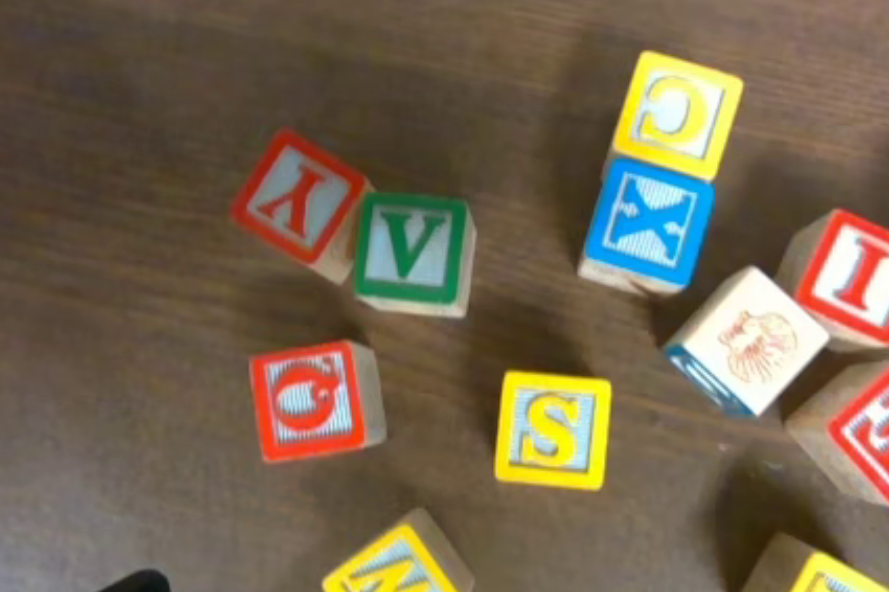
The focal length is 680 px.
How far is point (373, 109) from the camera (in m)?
0.227
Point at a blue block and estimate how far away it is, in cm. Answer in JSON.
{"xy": [655, 203], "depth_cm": 19.1}
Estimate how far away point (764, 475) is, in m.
0.218
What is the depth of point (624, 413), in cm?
22.0
